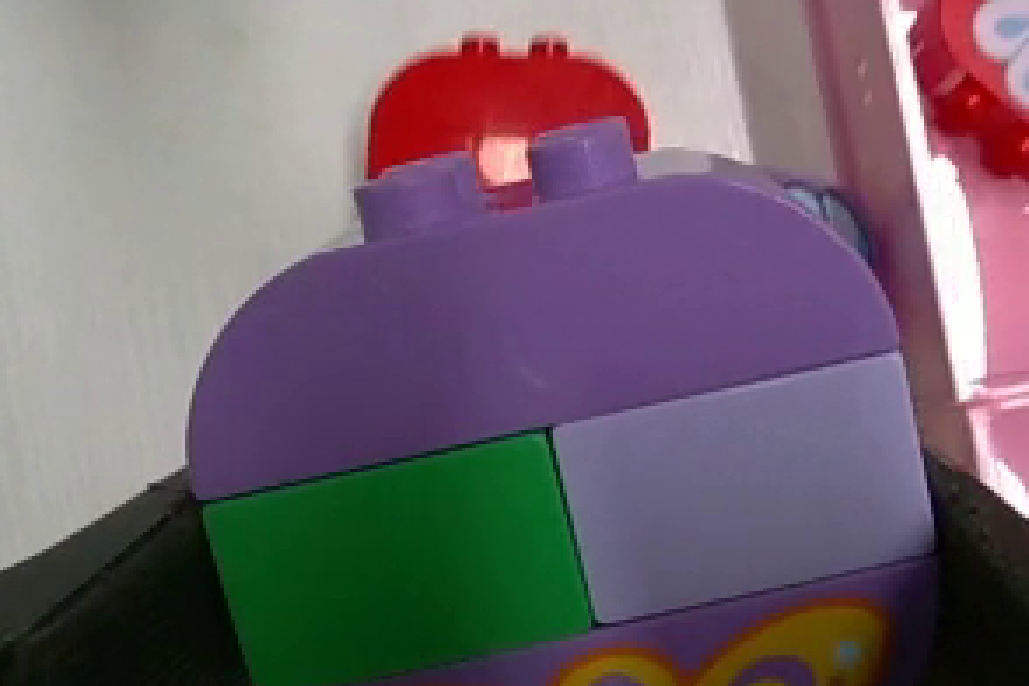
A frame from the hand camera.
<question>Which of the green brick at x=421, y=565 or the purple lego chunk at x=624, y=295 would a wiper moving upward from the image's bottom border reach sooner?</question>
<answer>the green brick</answer>
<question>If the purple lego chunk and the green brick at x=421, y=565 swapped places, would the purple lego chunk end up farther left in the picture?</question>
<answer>yes</answer>
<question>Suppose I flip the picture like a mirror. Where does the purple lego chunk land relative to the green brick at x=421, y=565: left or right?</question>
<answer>left</answer>
